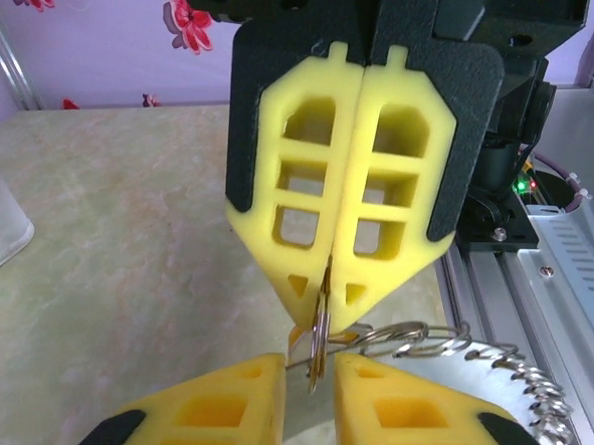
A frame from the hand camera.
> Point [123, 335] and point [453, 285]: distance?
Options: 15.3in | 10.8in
10.8in
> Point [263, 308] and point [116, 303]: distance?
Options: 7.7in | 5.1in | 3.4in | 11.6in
5.1in
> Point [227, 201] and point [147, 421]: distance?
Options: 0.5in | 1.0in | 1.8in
1.8in
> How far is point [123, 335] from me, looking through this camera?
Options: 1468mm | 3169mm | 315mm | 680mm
315mm
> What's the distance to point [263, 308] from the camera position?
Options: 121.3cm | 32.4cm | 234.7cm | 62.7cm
32.4cm
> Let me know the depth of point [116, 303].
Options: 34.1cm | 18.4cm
34.1cm
